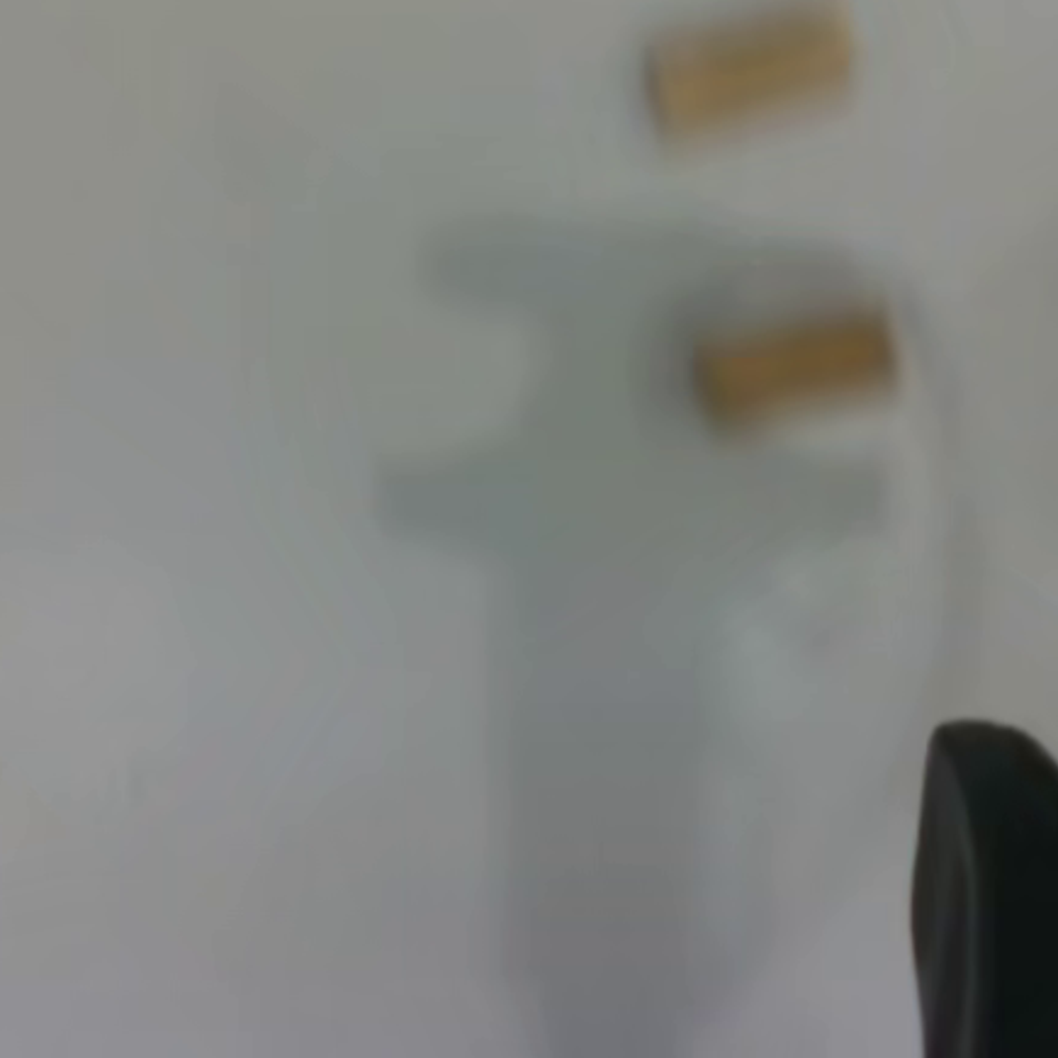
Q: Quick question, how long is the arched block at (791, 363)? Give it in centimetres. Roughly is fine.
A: 6 cm.
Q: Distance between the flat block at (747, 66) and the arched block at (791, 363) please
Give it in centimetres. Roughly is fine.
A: 10 cm.
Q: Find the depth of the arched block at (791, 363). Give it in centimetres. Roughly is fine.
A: 47 cm.
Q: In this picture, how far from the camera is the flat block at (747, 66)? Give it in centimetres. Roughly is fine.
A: 48 cm.
